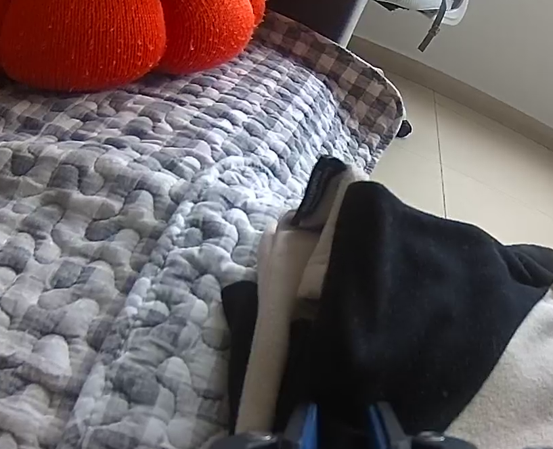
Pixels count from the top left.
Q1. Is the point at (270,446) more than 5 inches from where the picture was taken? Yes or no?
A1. no

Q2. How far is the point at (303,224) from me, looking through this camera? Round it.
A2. 7 inches

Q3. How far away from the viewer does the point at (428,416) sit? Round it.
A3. 6 inches

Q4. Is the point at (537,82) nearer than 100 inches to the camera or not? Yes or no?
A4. yes

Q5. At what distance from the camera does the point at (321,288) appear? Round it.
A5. 6 inches

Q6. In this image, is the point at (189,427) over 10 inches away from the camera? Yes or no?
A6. no

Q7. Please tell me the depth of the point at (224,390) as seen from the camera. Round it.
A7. 7 inches

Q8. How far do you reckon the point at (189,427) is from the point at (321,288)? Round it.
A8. 3 inches

